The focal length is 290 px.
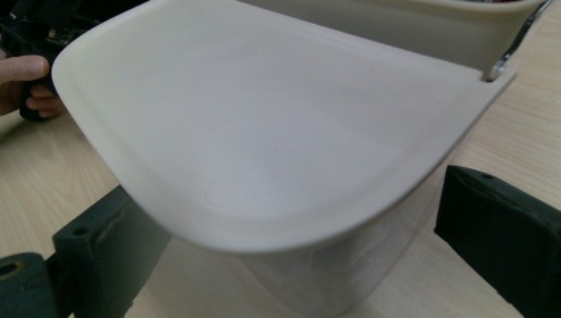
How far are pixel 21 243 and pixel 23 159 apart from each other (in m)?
0.108

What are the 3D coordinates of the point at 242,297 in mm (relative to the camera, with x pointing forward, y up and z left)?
(168, -81, 22)

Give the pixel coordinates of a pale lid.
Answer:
(265, 125)

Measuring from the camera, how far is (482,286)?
15.2 cm

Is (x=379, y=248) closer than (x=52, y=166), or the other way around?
(x=379, y=248)

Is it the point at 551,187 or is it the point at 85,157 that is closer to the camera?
the point at 551,187

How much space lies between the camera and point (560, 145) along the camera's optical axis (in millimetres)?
198

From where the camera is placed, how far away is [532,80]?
24.5 cm

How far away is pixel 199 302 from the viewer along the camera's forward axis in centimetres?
17.2

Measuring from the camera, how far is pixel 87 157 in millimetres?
270

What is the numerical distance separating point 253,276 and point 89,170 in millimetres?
187

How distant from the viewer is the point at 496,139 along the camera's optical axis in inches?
8.25

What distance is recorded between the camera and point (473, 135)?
8.47 inches

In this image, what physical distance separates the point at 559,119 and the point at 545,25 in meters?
0.150

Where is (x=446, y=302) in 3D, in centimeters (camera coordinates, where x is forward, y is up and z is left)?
(15.0, -7.6, -8.8)

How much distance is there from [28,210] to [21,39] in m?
0.143

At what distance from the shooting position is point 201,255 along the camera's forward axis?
0.193 m

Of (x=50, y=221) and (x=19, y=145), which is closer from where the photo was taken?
(x=50, y=221)
